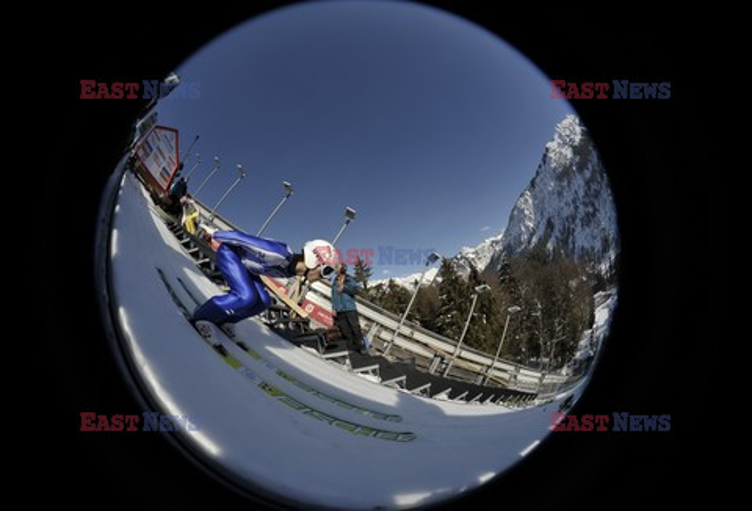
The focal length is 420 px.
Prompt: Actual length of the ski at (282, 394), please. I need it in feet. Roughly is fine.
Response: 7 ft

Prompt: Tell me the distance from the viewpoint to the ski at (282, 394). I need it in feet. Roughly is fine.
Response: 10 ft

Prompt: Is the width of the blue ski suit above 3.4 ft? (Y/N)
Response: N

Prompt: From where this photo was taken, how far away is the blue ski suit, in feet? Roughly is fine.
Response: 10 ft

